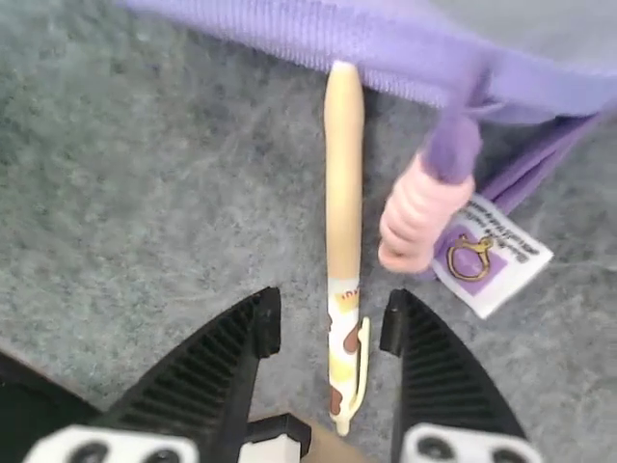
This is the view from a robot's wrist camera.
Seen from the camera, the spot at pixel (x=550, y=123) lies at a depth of 13.3 cm.
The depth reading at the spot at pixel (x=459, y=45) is 12.1 cm.
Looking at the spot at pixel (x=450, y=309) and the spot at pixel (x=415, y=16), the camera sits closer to the spot at pixel (x=415, y=16).
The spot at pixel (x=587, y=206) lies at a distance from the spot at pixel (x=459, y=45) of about 6.8 cm.
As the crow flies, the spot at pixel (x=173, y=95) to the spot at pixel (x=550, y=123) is 11.4 cm.
